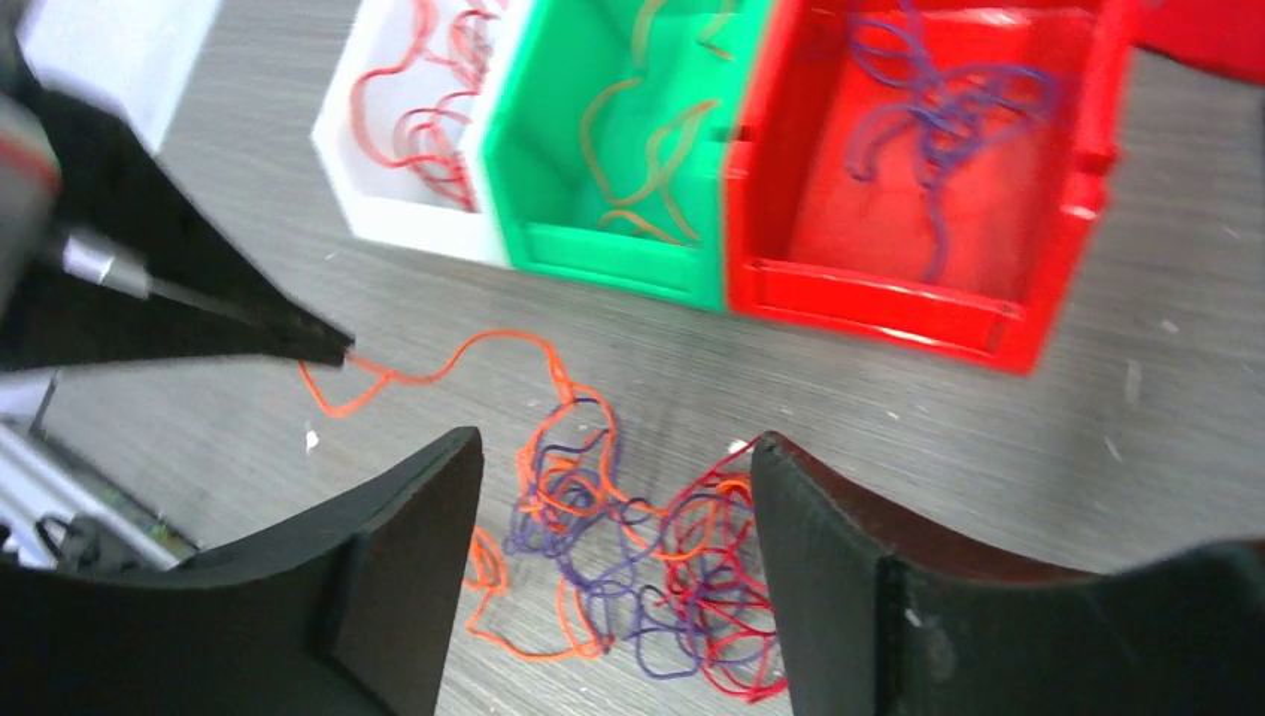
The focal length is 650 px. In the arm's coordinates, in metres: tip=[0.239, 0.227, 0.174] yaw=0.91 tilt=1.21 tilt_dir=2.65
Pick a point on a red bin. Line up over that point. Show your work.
Red bin: pixel (828, 234)
Going straight down, the gripper lands at: (765, 503)
Offset right in the image ≈ 0.039 m
Offset up in the image ≈ 0.121 m
Image right, in the arm's axes = (cos(yaw), sin(yaw)) = (cos(0.91), sin(0.91)) = (0.614, 0.790)
Image up, in the arm's axes = (-sin(yaw), cos(yaw)) = (-0.790, 0.614)
Move = offset right × image right + offset up × image up = 0.039 × (0.614, 0.790) + 0.121 × (-0.790, 0.614) = (-0.072, 0.105) m
Target = tip + move = (0.239, 0.227) + (-0.072, 0.105) = (0.167, 0.332) m
Length of the move = √((-0.072)² + 0.105²) = 0.127 m
Lined up already (within 0.02 m)? 0.127 ≥ 0.02, so no
